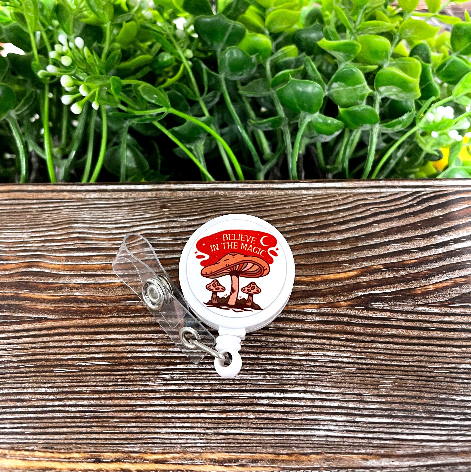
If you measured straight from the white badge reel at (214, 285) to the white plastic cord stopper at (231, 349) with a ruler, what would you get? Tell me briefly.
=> 1.9 centimeters or so.
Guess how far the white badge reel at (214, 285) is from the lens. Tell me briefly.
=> Looks like 13.9 centimeters.
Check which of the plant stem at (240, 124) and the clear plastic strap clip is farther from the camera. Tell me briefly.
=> The plant stem lies farther out.
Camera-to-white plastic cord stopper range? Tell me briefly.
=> About 13.3 centimeters from the camera.
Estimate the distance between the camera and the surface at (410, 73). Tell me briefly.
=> About 15.0 centimeters from the camera.
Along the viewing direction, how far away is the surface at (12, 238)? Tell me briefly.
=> The depth is 15.6 centimeters.
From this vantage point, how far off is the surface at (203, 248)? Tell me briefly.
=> About 14.5 centimeters from the camera.
